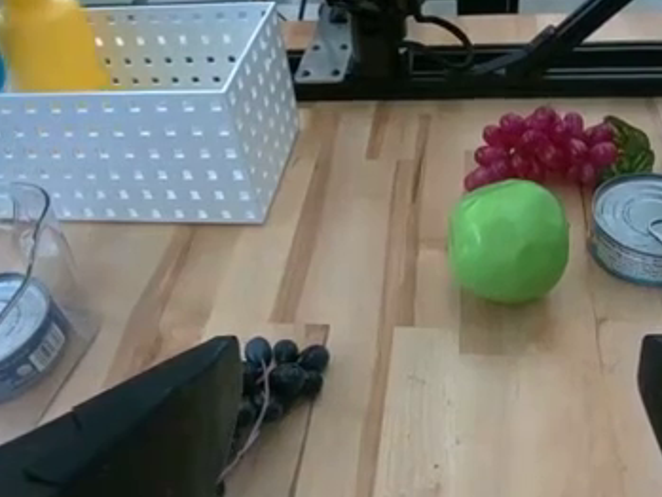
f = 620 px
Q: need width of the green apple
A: 2.9 inches
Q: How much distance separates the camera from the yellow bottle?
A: 18.3 inches
